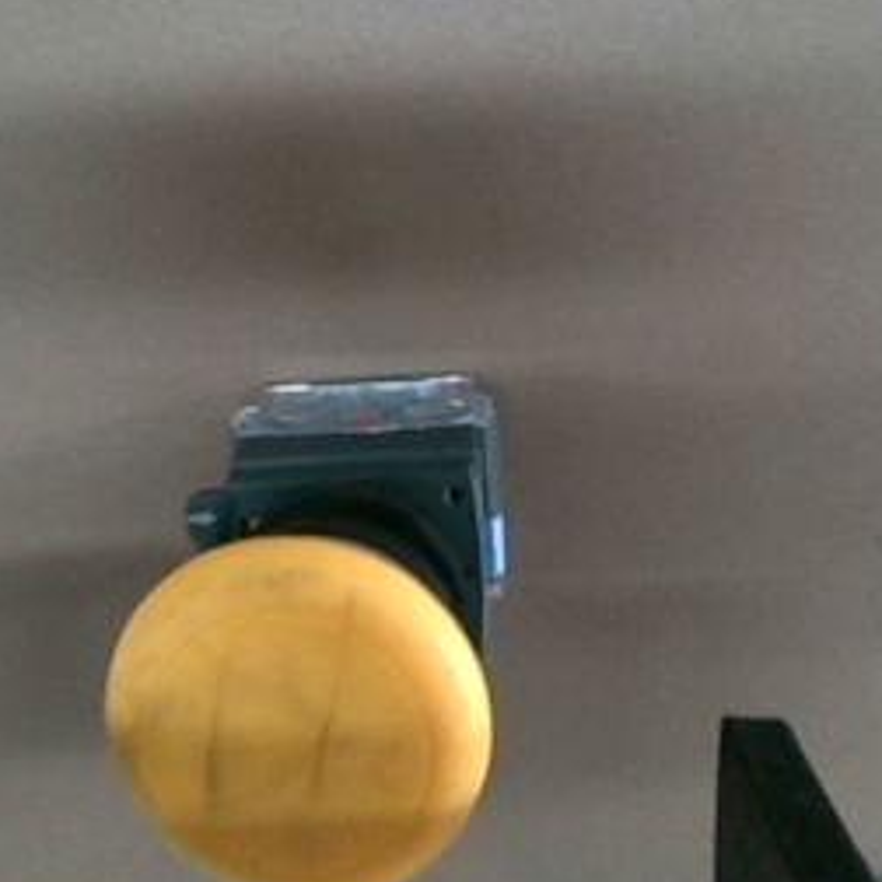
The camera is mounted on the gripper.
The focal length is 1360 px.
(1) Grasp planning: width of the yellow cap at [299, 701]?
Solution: about 1.5 in
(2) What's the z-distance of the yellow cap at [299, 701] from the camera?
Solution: about 5.2 in
